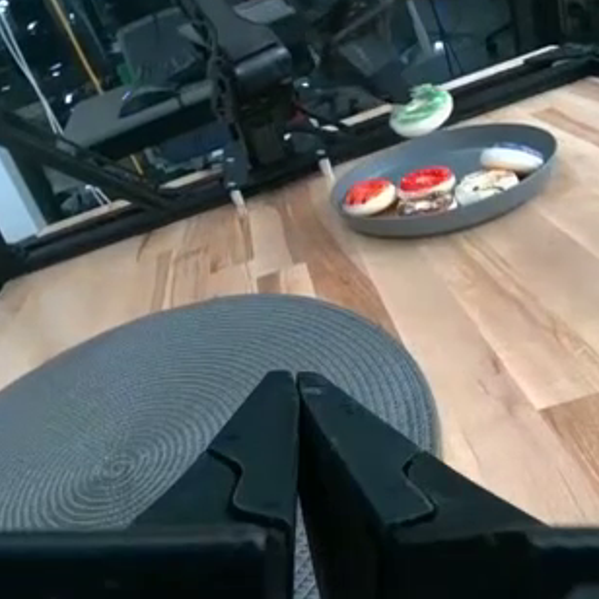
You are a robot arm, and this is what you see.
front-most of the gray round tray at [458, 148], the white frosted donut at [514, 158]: The white frosted donut
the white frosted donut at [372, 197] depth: 21.8 inches
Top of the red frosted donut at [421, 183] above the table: 0.8 inches
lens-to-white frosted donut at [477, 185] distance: 19.8 inches
